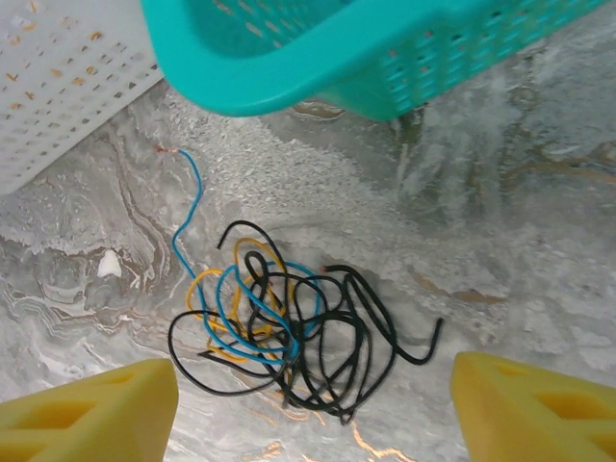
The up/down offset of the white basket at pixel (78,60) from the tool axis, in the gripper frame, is 2.8 inches up.
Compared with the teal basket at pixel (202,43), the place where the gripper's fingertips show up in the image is lower.
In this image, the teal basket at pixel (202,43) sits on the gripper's left.
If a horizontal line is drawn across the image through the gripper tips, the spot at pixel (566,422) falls below it.
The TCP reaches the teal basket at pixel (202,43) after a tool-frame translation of 1.1 inches left, 2.9 inches up and 1.2 inches forward.
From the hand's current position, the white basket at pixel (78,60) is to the left.
